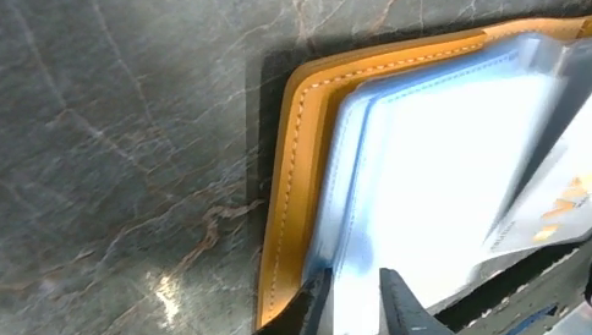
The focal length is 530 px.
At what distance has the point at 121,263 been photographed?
0.11 m

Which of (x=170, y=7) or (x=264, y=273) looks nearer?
(x=170, y=7)

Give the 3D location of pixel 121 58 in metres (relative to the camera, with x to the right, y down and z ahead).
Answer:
(-0.026, -0.017, 0.087)

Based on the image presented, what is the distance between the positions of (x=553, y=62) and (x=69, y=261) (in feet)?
0.41

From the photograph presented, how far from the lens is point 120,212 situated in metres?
0.10

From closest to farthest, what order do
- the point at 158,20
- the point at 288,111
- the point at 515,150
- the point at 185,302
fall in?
the point at 158,20, the point at 288,111, the point at 185,302, the point at 515,150

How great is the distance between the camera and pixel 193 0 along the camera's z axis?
0.289ft

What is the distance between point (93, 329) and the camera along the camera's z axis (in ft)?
0.38

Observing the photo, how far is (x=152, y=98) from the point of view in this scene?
0.09 meters

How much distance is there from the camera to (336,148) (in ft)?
0.37

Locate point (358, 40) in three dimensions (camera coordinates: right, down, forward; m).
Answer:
(0.013, -0.026, 0.113)

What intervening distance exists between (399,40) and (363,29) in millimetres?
12

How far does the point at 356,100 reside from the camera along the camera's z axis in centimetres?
10.7

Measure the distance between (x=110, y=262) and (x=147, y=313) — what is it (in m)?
0.02

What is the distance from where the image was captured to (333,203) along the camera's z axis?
0.399 feet

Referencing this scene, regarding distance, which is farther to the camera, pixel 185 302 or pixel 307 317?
pixel 185 302

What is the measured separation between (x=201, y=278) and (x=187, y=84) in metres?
0.05

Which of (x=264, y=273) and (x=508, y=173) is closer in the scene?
(x=264, y=273)

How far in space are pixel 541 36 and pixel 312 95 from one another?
0.230ft

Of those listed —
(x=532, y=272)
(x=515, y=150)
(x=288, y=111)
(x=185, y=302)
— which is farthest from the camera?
(x=532, y=272)

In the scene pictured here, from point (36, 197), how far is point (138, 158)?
0.057 ft

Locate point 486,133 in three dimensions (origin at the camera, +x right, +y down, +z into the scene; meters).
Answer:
(0.051, -0.009, 0.139)

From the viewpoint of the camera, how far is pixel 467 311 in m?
0.27
